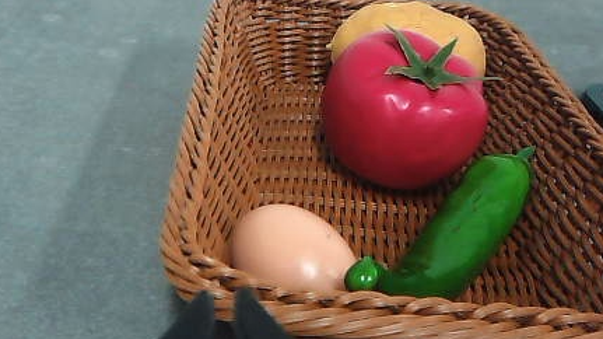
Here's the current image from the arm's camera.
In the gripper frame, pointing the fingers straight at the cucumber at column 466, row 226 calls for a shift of 10.3 cm to the right and 5.3 cm down.
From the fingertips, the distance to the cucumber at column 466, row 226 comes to 18.2 cm.
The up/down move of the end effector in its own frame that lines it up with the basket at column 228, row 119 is 2.4 cm down.
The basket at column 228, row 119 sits 20.4 cm from the gripper's fingertips.
